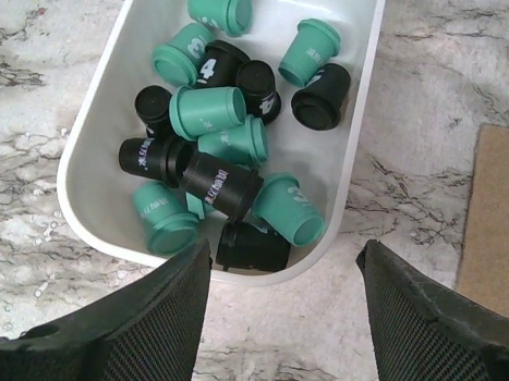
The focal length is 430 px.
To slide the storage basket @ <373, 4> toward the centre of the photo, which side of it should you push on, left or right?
right
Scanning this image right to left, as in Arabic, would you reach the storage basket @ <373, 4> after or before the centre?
before
